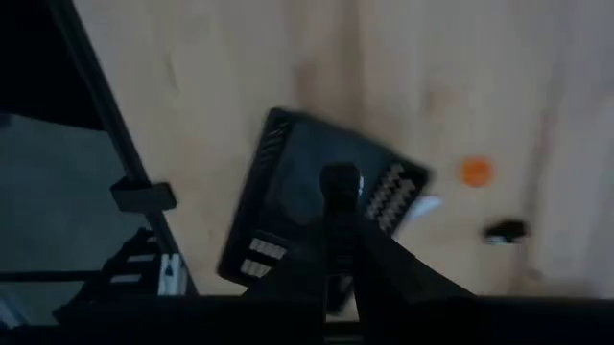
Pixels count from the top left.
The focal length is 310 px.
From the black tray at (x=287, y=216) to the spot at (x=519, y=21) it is twenty-two centimetres.
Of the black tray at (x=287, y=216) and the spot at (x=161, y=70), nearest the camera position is the spot at (x=161, y=70).
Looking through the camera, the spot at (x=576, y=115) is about twenty-two centimetres away.
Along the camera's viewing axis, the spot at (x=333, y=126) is twenty-four centimetres out.
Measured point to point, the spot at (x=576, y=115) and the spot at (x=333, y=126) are seventeen centimetres apart.
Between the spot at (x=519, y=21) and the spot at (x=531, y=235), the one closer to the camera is the spot at (x=519, y=21).
